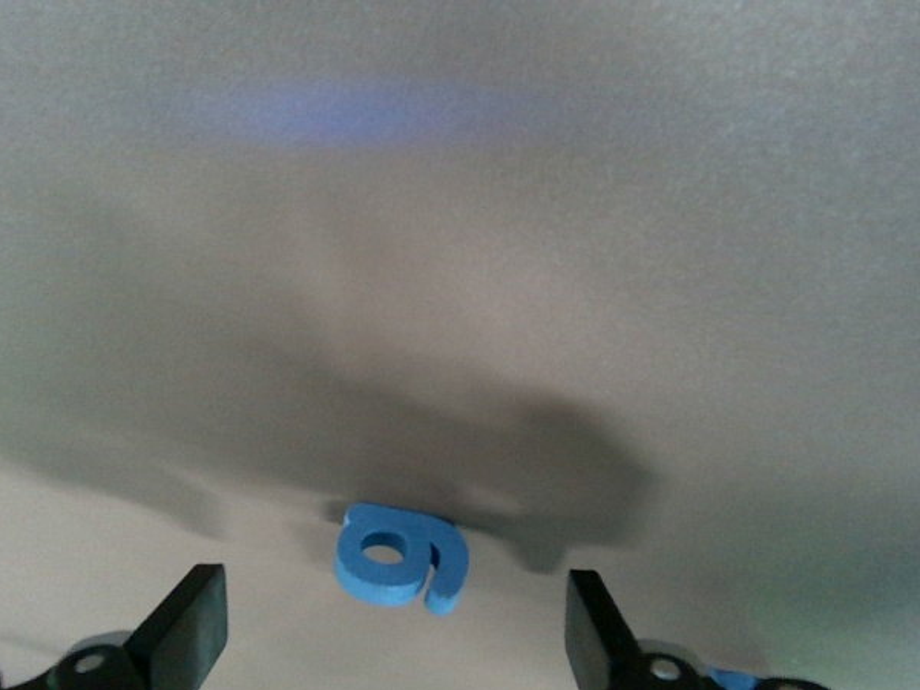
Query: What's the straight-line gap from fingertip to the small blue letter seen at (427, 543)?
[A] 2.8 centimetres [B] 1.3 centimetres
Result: [A] 2.8 centimetres
